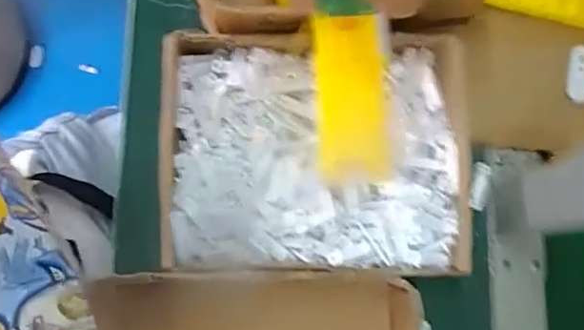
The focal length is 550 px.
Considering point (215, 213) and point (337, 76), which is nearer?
point (337, 76)

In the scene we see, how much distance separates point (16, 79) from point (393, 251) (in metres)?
1.115

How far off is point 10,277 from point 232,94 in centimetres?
19.3

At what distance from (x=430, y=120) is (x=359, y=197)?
7.6 cm

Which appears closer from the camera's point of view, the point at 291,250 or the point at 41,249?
the point at 41,249

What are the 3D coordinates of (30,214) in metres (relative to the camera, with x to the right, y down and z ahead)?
(-0.128, 0.024, 0.272)

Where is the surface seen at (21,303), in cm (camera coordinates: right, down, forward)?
(-13.0, 6.7, 26.7)

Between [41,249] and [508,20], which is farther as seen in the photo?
[508,20]

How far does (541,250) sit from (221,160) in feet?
0.841

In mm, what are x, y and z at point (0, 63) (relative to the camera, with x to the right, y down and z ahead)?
(-627, -218, 1209)

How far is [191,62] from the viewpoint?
1.316ft

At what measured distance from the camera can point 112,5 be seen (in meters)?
1.134

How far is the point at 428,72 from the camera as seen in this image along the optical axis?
15.70 inches

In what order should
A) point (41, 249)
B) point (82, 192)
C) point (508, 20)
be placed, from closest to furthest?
point (41, 249)
point (508, 20)
point (82, 192)

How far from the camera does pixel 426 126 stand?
15.51 inches

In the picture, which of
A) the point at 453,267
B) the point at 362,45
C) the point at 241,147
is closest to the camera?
the point at 362,45

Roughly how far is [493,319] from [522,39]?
9.17 inches

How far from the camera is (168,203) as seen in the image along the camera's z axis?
1.231ft

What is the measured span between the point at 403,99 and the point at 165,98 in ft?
0.560

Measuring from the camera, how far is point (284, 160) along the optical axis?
0.408 meters

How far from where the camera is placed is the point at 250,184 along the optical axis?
40.1 cm

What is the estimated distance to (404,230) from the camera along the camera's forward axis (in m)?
0.377

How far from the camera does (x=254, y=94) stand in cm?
40.3
